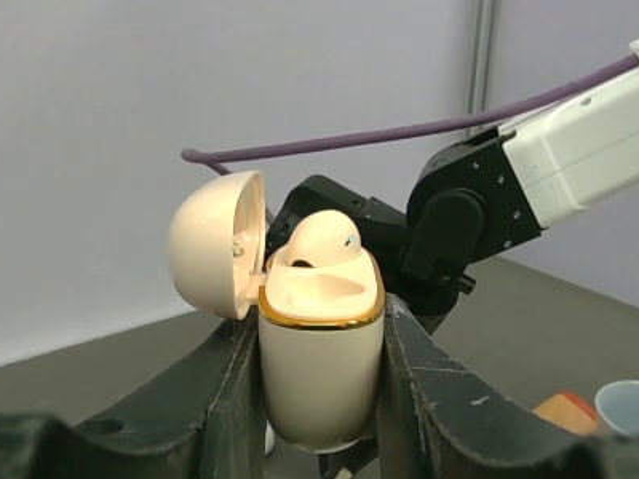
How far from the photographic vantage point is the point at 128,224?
2.370 feet

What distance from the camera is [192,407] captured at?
0.271 feet

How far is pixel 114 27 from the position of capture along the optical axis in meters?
0.65

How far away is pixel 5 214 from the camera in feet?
2.09

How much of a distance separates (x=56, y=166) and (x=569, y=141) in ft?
1.73

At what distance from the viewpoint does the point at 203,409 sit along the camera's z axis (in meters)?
0.08

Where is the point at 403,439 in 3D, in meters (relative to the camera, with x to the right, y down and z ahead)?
(0.012, 0.029, 0.090)

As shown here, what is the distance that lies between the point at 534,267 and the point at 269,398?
94.3 cm

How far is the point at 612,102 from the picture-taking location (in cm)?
31.2

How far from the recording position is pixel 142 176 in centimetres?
71.7

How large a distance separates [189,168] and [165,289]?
0.507 ft

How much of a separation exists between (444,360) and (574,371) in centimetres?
62.4

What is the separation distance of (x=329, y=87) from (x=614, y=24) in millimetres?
388

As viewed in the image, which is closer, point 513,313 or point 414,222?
point 414,222

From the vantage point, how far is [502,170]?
32.9 cm

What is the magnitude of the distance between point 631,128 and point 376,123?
61.8 cm

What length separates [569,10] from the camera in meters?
0.87

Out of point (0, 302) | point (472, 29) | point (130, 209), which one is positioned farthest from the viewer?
point (472, 29)

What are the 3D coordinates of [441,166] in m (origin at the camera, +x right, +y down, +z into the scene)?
(0.067, -0.040, 0.340)

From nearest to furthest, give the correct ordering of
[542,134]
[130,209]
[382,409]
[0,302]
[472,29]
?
1. [382,409]
2. [542,134]
3. [0,302]
4. [130,209]
5. [472,29]

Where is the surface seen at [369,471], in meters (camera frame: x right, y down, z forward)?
(0.041, 0.190, 0.512)

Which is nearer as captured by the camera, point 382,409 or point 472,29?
point 382,409

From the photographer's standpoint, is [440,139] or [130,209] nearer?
[130,209]
